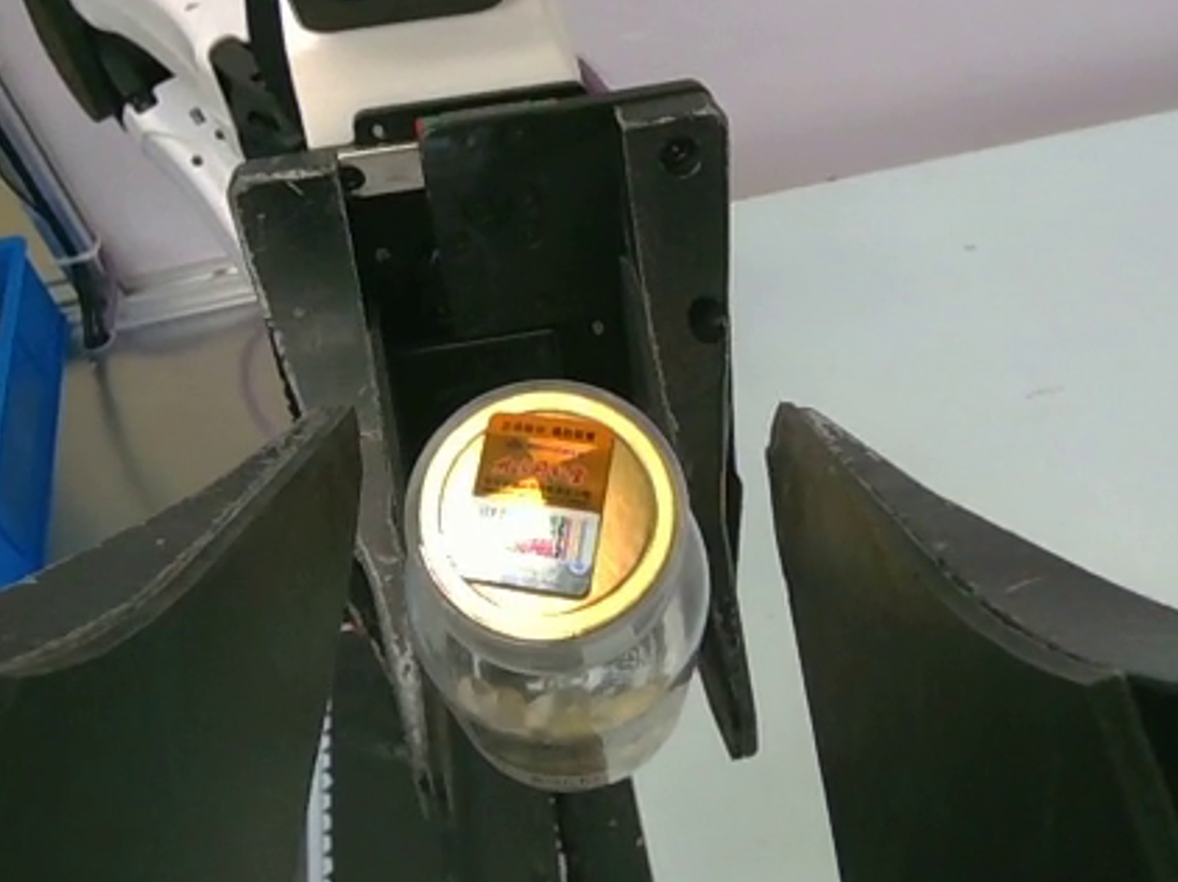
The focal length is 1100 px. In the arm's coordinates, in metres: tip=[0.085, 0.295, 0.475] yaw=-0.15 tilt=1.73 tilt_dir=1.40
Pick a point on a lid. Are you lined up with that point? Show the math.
Lid: pixel (548, 501)
Where the gripper would land if lowered vertically: (566, 449)
Error right in the picture: about -0.003 m
Error up in the picture: about -0.007 m
Picture right, in the arm's axes = (cos(yaw), sin(yaw)) = (cos(-0.15), sin(-0.15)) = (0.989, -0.149)
Picture up, in the arm's axes = (-sin(yaw), cos(yaw)) = (0.149, 0.989)
Move = error right * picture right + error up * picture up = -0.003 * (0.989, -0.149) + (-0.007) * (0.149, 0.989) = (-0.004, -0.006) m
New position = tip + move = (0.085, 0.295) + (-0.004, -0.006) = (0.081, 0.289) m
Distance to move = sqrt((-0.004)^2 + (-0.006)^2) = 0.007 m
Lined up (within 0.02 m)? 0.007 < 0.02, so yes
